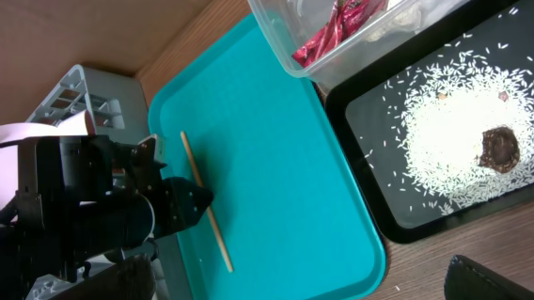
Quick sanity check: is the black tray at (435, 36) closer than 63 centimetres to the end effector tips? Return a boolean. True
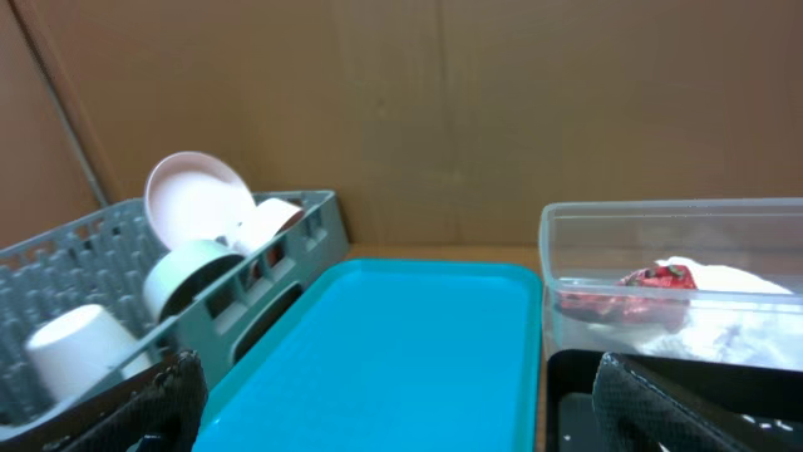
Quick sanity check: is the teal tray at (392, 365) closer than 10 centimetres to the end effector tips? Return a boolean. False
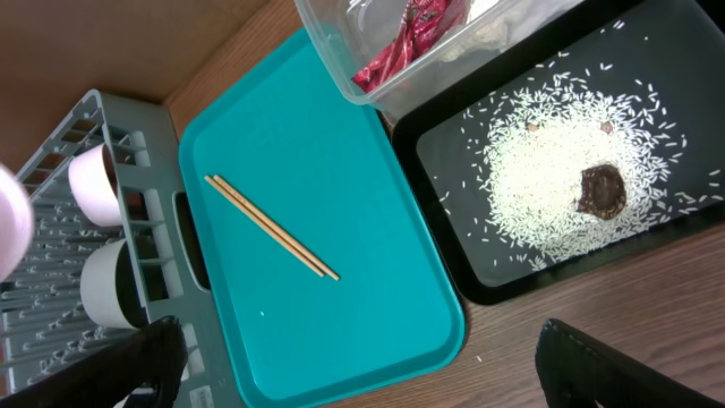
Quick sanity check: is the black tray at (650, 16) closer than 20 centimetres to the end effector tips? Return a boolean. False
